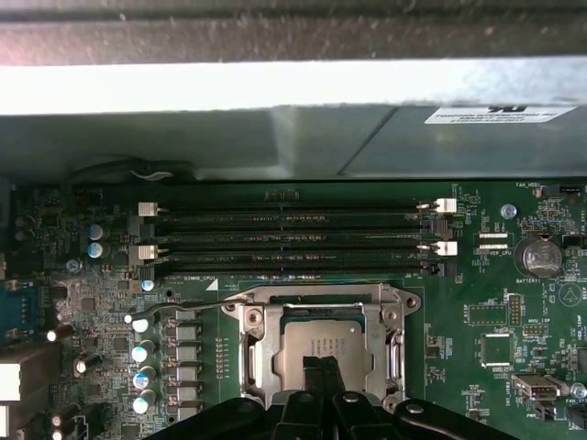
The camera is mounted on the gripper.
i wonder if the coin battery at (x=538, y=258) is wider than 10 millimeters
yes
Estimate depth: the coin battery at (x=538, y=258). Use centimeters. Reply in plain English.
From where the picture was taken, the coin battery at (x=538, y=258) is about 18.3 centimeters away.
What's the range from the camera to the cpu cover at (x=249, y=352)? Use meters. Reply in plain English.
The estimated depth of the cpu cover at (x=249, y=352) from the camera is 0.184 meters.
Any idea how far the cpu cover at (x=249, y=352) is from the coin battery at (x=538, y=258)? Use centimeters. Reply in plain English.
As the crow flies, the cpu cover at (x=249, y=352) to the coin battery at (x=538, y=258) is 15.5 centimeters.
